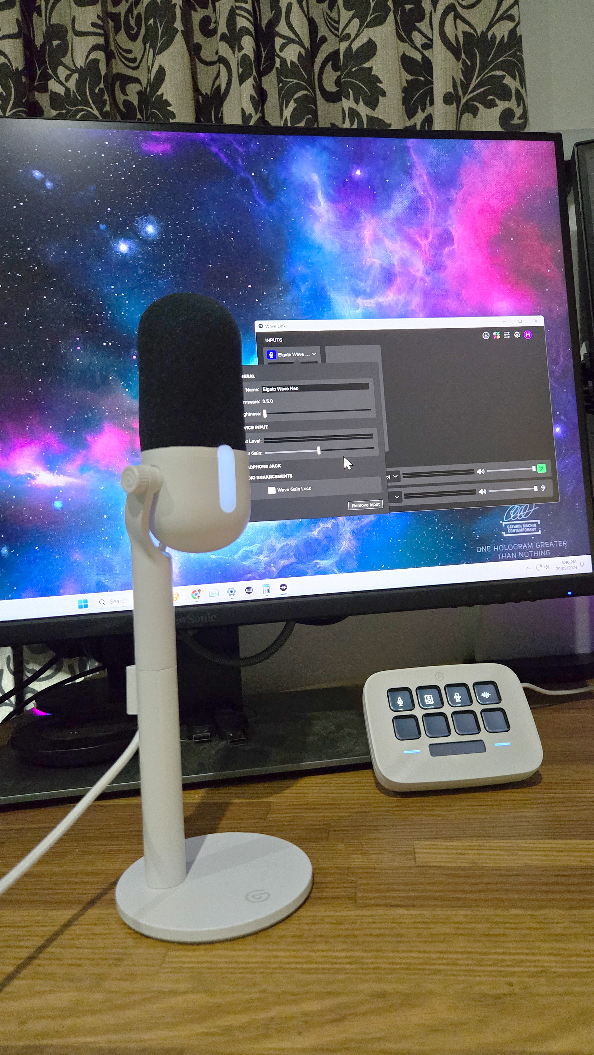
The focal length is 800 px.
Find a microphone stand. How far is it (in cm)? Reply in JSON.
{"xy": [175, 862], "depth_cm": 34.7}
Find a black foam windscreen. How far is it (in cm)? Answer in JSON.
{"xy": [189, 375], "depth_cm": 33.0}
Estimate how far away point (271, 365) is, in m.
0.514
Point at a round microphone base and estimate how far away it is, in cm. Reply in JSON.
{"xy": [218, 888], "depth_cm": 34.4}
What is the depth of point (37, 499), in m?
0.485
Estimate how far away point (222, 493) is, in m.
0.323
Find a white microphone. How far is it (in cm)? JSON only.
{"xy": [190, 520], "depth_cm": 31.7}
